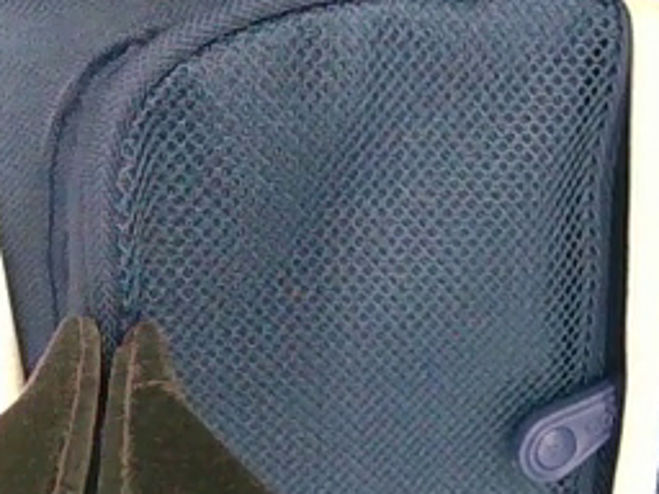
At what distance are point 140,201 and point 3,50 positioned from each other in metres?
0.038

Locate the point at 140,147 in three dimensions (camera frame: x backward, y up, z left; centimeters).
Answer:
(-14.4, 1.4, 2.8)

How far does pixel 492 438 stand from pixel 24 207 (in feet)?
0.300

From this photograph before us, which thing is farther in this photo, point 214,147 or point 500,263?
point 500,263

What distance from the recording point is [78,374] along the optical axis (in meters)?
0.116

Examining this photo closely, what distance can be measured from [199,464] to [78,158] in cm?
7.7

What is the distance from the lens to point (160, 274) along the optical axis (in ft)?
0.491

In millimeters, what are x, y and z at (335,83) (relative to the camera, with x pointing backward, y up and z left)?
(-157, 25, -1)

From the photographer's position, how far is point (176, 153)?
0.147 metres

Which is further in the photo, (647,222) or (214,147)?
(647,222)

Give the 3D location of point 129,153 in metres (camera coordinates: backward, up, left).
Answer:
(-0.143, 0.014, 0.029)

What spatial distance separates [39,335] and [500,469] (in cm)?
8.5

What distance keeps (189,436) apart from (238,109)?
65mm

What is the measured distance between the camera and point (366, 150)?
0.163 metres

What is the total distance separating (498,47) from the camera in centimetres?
16.8

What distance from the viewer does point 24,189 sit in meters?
0.164

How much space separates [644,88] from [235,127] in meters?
0.073

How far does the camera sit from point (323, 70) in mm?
156

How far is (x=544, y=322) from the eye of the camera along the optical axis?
18.3 cm

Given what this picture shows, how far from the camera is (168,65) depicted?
145 millimetres

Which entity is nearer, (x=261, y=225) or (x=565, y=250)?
(x=261, y=225)
